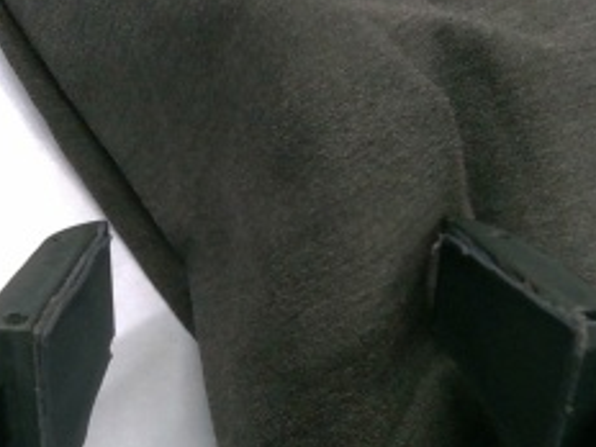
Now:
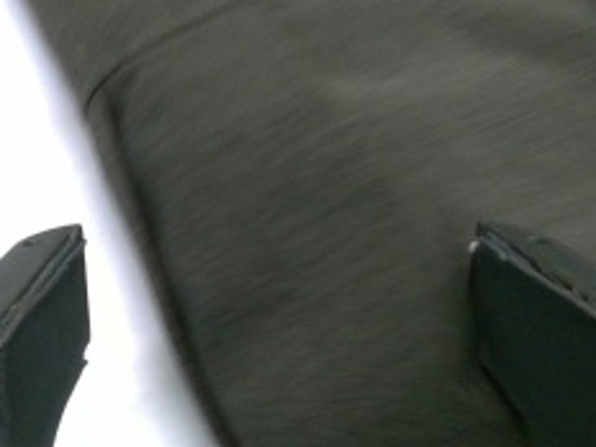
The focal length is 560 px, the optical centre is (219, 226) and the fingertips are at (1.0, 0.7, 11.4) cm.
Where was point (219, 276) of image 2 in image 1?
[86, 57]
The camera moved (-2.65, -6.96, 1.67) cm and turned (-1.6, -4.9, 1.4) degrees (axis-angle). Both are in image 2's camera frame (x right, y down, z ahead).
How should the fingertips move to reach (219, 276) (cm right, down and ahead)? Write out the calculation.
Same point in image 1: (86, 57)
Lens distortion: small
Corrected for the turn = (86, 57) rotated by (1.6, 4.9, -1.4) degrees = (131, 45)
Parallax in y = 45 − 276 = -231 px
Pixels from centre = 45 − 226 = -181 px
Depth = (focal length × move down − pixels from centre × move ahead) ÷ parallax = (560 × (-6.96) − (-181) × 1.67) ÷ (-231) = (-3897.6 − (-302.27)) ÷ (-231) = -3595.33 ÷ (-231) = 15.6 cm
Right of the camera = (x − centre x) × depth ÷ focal length = (219 − 219) × 15.6 ÷ 560 = 0.0 cm
Down from the camera = (y − centre y) × depth ÷ focal length = (276 − 226) × 15.6 ÷ 560 = 1.4 cm
From the fingertips = (right, down, depth) − fingertips = (0.0, 1.4, 15.6) − (1.0, 0.7, 11.4) = (-1.0, 0.7, 4.2) cm
Between the fingers? no
